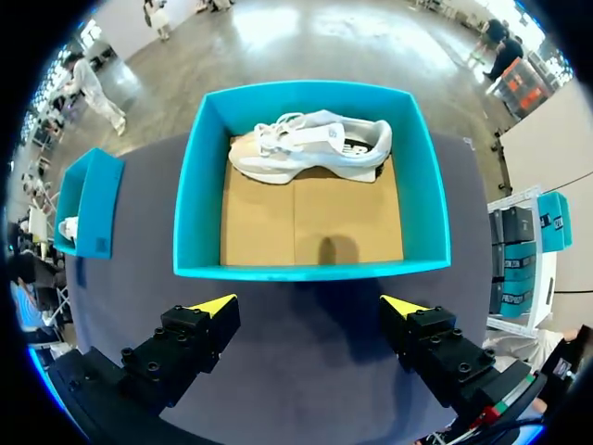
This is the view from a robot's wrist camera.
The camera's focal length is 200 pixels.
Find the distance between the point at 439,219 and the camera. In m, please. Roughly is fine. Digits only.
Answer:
0.23
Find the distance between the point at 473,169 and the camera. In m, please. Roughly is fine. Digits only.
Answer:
0.39
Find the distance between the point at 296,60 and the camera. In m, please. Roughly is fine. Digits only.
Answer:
1.42
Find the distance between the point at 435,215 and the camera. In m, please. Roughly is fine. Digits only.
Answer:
0.24
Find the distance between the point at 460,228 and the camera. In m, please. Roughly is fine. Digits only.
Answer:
0.36
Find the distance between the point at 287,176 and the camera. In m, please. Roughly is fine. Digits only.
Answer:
0.34
